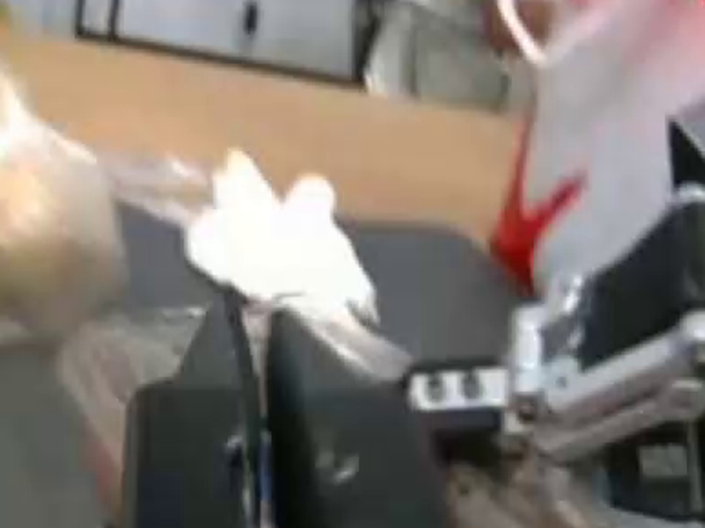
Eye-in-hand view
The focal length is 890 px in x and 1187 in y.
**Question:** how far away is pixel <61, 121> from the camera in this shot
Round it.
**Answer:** That's 56 cm.

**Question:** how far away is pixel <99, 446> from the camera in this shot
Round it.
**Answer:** That's 29 cm.

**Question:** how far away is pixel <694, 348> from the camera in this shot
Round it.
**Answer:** That's 21 cm.

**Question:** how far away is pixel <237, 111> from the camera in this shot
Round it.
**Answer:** That's 68 cm.

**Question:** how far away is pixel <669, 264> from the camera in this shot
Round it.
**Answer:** That's 21 cm.

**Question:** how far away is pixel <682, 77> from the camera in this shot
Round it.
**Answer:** That's 39 cm.

